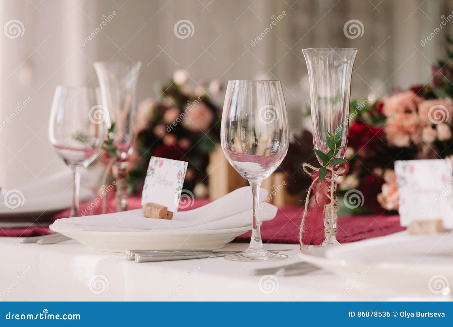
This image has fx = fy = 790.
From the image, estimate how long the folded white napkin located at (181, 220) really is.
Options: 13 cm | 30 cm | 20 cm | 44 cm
30 cm
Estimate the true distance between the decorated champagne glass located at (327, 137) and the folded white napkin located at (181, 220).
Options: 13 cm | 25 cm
25 cm
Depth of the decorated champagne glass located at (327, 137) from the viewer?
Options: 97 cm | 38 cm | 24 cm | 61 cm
97 cm
